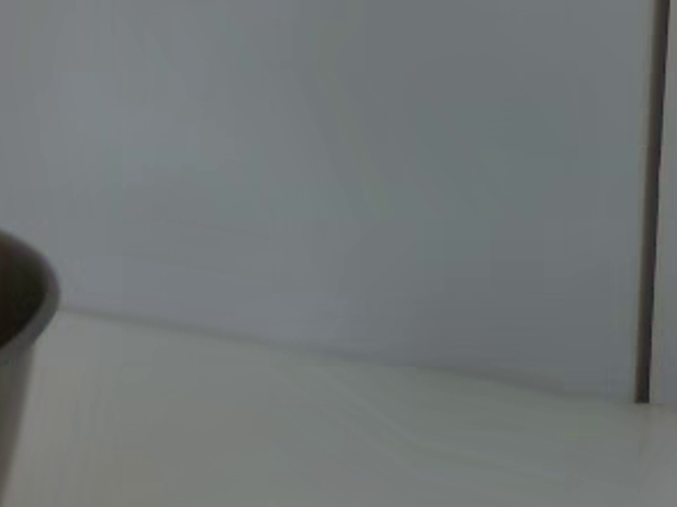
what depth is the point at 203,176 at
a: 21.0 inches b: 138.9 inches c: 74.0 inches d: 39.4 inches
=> a
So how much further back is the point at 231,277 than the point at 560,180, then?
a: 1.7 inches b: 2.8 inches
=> b
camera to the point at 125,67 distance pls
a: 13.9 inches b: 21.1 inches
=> b
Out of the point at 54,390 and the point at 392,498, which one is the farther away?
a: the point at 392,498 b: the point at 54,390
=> b
